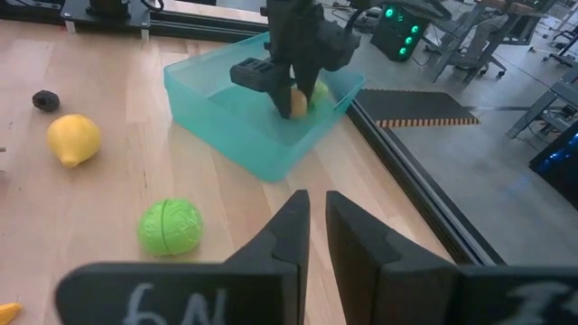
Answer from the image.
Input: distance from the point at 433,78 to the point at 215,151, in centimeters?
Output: 306.8 cm
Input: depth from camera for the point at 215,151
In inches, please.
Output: 14.4 in
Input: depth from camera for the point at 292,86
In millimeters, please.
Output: 423 mm
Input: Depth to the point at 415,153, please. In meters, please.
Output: 1.936 m
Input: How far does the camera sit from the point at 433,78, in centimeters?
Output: 290.4 cm
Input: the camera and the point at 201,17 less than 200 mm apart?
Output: No
